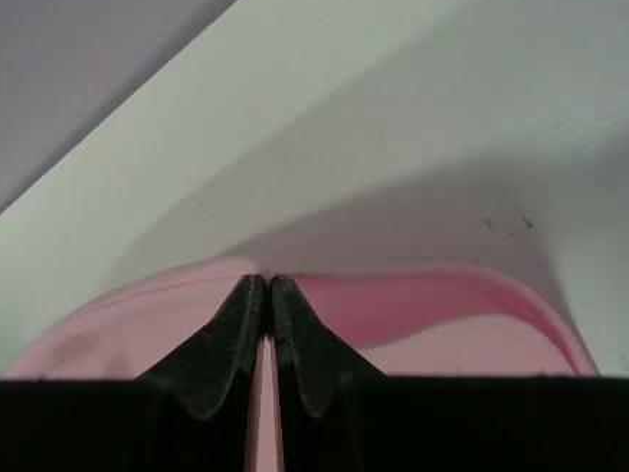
distance from camera to the spot at pixel column 572, row 285 in m?
0.238
What depth would a depth sensor at the camera report for the spot at pixel column 444, row 278 in m?
0.250
Which has the larger depth value, the spot at pixel column 75, row 124 or the spot at pixel column 206, row 53?
spot at pixel column 75, row 124
From the camera, how far is the spot at pixel column 229, row 363 in m?
0.087
What's the camera's distance to the spot at pixel column 65, row 445 in m?
0.031
What is the distance between the camera and the spot at pixel column 544, row 194 in m?
0.238
